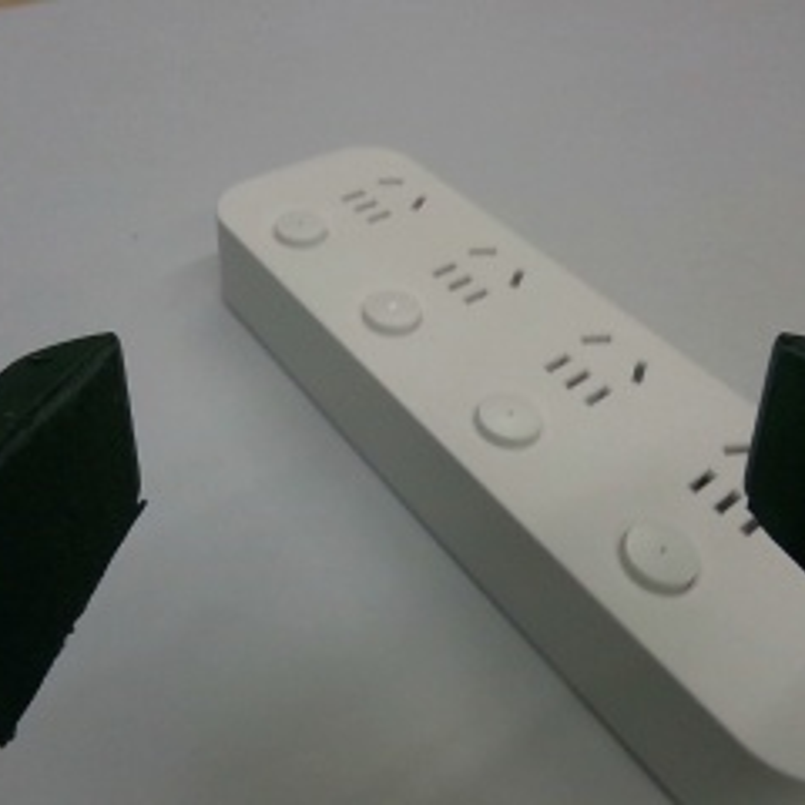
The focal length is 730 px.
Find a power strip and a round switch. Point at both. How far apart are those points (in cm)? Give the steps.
Power strip: pixel (548, 431), depth ≈ 15.9 cm
Round switch: pixel (655, 548), depth ≈ 13.8 cm
Difference across the image ≈ 2.7 cm
Depth difference = 15.9 - 13.8 = 2.1 cm
Distance = √(difference across the image² + depth difference²) = √(2.7² + 2.1²) = 3.4 cm
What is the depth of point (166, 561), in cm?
16.7
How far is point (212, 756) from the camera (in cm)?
13.9
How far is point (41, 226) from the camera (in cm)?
25.2
